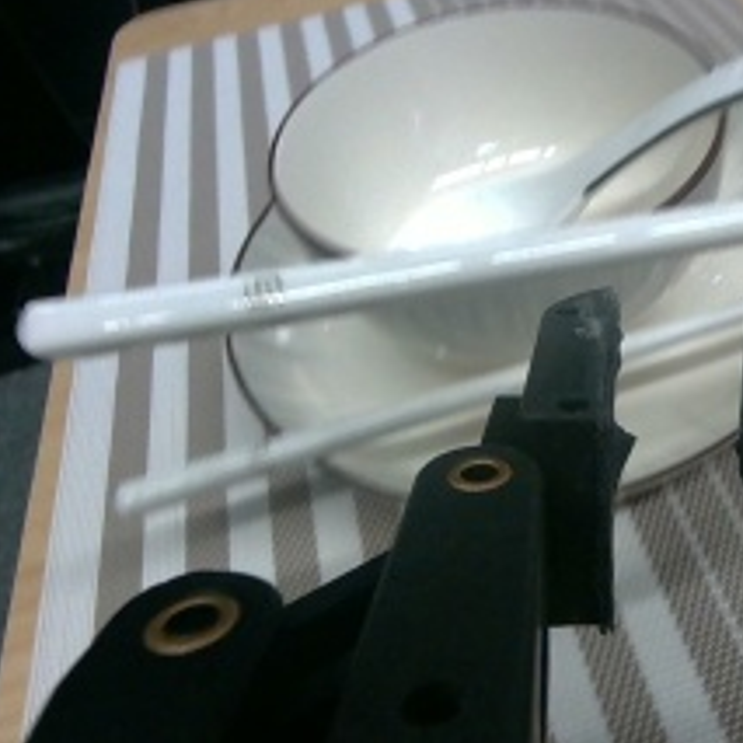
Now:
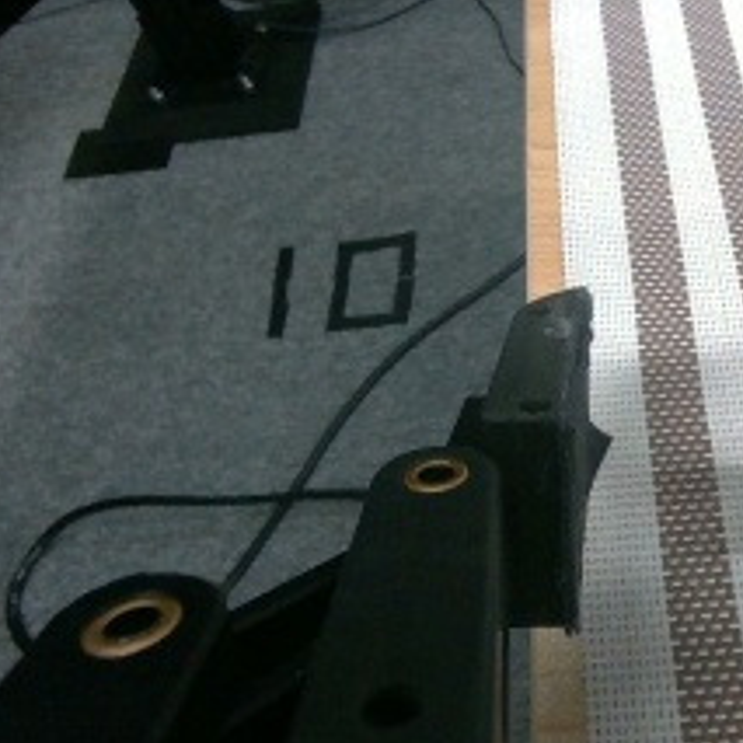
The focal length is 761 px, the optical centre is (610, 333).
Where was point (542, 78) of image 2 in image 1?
[79, 290]
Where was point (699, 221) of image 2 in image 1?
[170, 366]
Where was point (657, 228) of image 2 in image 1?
[140, 378]
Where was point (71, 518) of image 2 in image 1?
out of view
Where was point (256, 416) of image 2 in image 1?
hidden
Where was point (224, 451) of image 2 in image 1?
hidden
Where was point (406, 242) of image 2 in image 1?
hidden
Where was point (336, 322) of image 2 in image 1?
hidden
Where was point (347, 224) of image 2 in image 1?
hidden
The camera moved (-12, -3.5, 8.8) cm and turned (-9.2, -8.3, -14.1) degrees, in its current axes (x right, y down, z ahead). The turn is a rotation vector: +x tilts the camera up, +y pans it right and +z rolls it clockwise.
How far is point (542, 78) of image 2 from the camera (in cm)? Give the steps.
Same point in image 1: (79, 290)
Lens distortion: small
Without the rotation = (79, 290) rotated by (9.2, 8.3, 14.1) degrees = (252, 65)
Disparity in x = 252 − 542 = -290 px
Pixels from centre = 252 − 610 = -358 px
Depth = (focal length × move right − pixels from centre × move ahead) ÷ disparity = (761 × (-12) − (-358) × 8.8) ÷ (-290) = (-9132 − (-3150.4)) ÷ (-290) = -5981.6 ÷ (-290) = 20.6 cm
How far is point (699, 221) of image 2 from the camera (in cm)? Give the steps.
Same point in image 1: (170, 366)
Lens distortion: small
Without the rotation = (170, 366) rotated by (9.2, 8.3, 14.1) degrees = (319, 156)
Disparity in x = 319 − 699 = -380 px
Pixels from centre = 319 − 610 = -291 px
Depth = (focal length × move right − pixels from centre × move ahead) ÷ disparity = (761 × (-12) − (-291) × 8.8) ÷ (-380) = (-9132 − (-2560.8)) ÷ (-380) = -6571.2 ÷ (-380) = 17.3 cm
